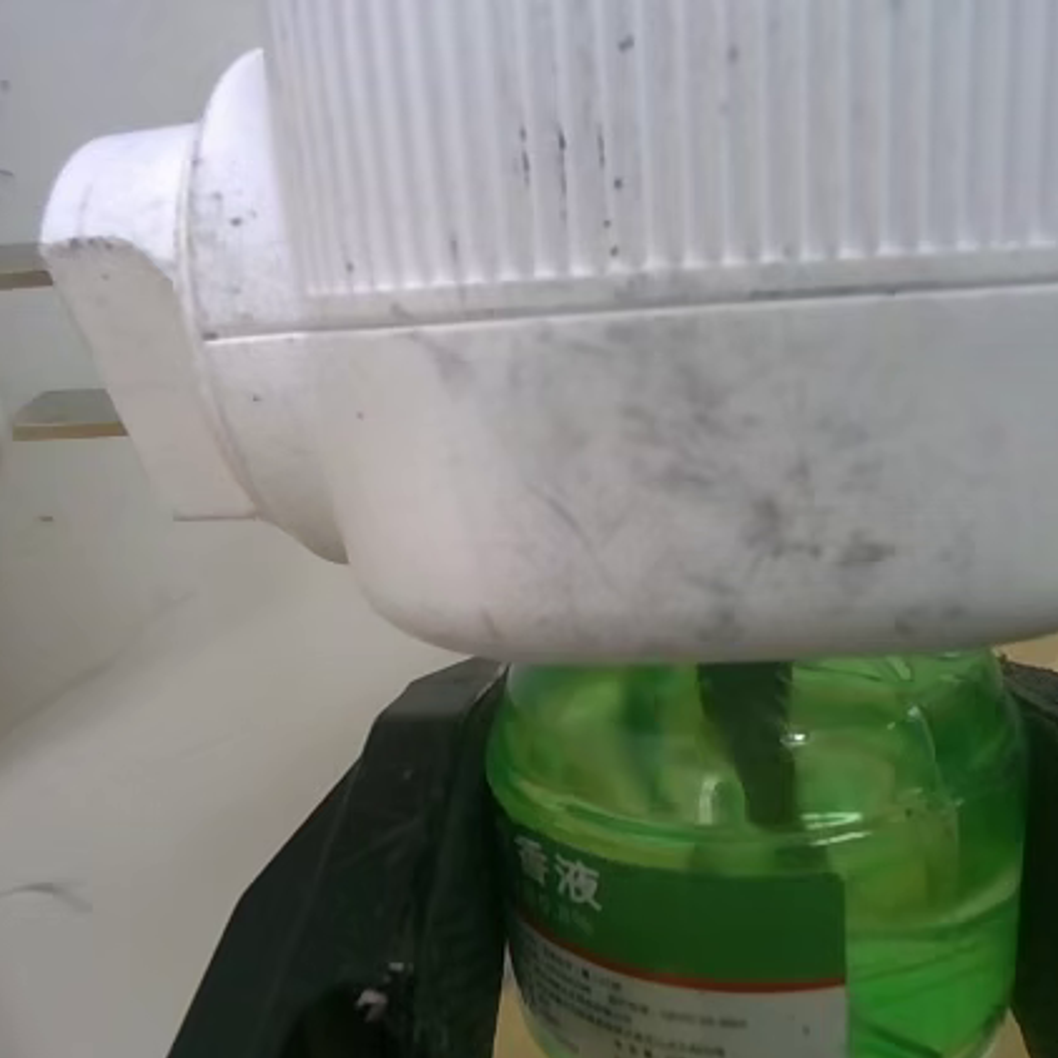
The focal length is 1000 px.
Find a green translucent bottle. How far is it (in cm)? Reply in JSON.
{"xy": [763, 858], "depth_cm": 6.3}
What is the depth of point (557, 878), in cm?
6.8
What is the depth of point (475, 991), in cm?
7.1
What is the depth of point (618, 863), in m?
0.065
